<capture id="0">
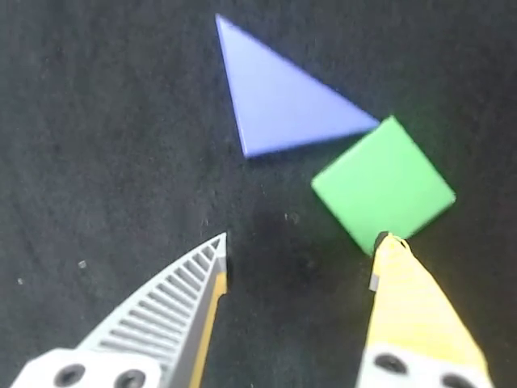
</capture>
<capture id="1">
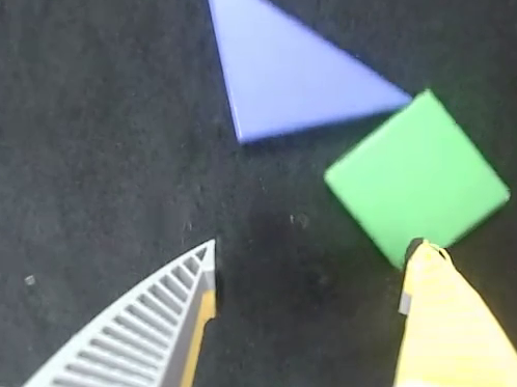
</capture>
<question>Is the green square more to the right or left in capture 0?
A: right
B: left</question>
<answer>A: right</answer>
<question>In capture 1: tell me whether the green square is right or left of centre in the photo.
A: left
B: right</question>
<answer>B: right</answer>
